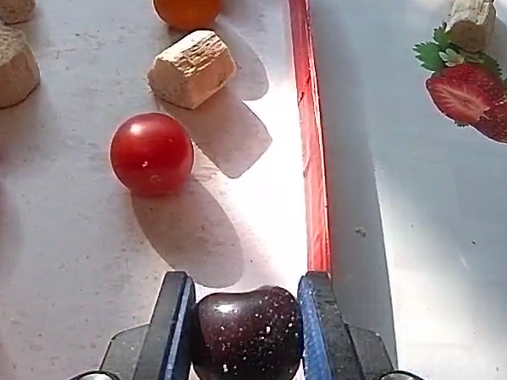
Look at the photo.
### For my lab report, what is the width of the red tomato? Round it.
about 3 cm

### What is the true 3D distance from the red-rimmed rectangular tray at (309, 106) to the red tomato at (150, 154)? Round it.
about 7 cm

